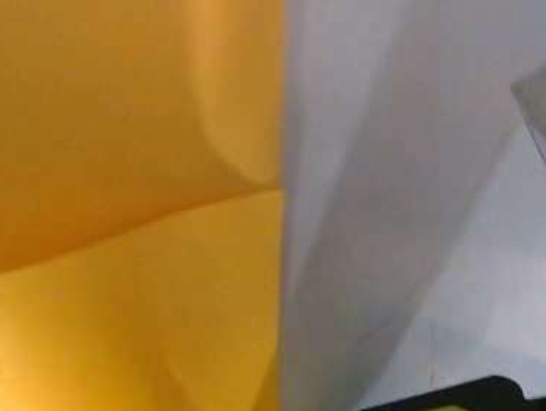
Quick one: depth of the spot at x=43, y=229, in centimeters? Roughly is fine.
I'd say 8 cm.
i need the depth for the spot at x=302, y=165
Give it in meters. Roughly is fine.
Somewhere near 0.12 m.
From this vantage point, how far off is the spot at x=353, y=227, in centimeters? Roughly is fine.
The depth is 14 cm.
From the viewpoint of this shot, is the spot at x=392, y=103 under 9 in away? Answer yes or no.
Yes
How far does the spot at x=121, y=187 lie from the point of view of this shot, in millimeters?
About 93 mm from the camera.
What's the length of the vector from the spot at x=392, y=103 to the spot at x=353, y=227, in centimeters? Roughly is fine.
3 cm
